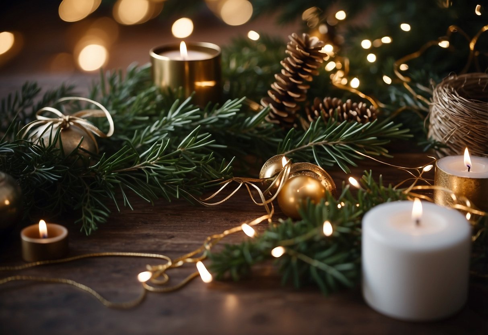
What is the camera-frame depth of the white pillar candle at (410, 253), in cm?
44.5
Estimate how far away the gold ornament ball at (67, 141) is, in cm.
67.5
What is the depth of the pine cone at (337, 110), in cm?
74.1
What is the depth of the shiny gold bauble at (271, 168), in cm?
64.3
